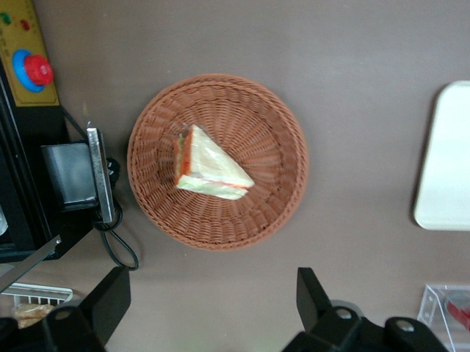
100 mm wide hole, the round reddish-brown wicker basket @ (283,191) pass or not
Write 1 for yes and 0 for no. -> 0
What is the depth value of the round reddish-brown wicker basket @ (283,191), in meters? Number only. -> 0.491
